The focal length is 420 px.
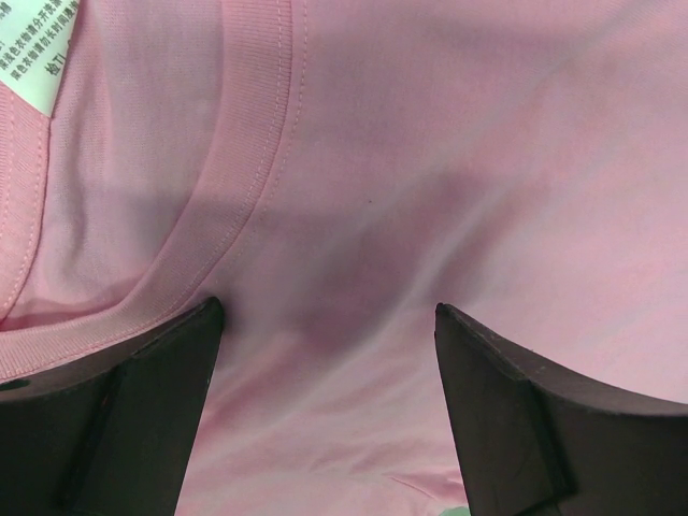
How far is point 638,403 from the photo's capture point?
0.066 metres

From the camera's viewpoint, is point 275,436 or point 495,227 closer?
point 495,227

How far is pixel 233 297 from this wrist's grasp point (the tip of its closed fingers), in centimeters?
3.3

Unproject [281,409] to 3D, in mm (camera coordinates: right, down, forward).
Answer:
(-27, 65, 184)

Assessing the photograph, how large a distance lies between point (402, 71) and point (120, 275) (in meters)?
0.110

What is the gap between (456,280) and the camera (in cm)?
17.1

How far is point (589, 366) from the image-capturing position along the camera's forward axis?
0.730 feet

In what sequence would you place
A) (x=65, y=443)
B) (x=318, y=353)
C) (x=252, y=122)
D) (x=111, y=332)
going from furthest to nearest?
(x=318, y=353) > (x=111, y=332) > (x=252, y=122) > (x=65, y=443)

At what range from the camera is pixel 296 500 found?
0.220 meters

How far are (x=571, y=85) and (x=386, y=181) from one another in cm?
7.0

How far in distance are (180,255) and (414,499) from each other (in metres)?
0.204

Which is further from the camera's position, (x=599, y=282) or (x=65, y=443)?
(x=599, y=282)

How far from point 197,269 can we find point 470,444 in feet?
0.326

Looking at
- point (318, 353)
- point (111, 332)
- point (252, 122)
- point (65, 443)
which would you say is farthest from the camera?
point (318, 353)

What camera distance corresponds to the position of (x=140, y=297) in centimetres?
14.2

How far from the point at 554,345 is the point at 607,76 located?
124mm

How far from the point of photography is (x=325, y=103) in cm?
12.6

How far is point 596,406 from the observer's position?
2.40 inches

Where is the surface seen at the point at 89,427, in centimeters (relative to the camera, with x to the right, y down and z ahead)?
(-4.5, 3.0, 7.5)

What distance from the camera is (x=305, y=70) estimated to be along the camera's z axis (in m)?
0.120

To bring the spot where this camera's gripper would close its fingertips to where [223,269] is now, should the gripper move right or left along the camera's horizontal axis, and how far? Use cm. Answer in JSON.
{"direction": "left", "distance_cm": 3.5}

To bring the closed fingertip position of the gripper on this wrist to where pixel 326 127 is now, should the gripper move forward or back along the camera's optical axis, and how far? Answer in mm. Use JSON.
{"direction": "back", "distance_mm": 20}

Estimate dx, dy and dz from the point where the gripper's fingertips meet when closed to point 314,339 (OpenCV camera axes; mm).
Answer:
(-5, 14, 20)

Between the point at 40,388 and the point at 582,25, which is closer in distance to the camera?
the point at 40,388

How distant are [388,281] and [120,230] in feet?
0.310

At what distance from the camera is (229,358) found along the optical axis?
0.538 feet

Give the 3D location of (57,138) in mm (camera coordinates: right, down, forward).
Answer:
(-78, -33, 114)
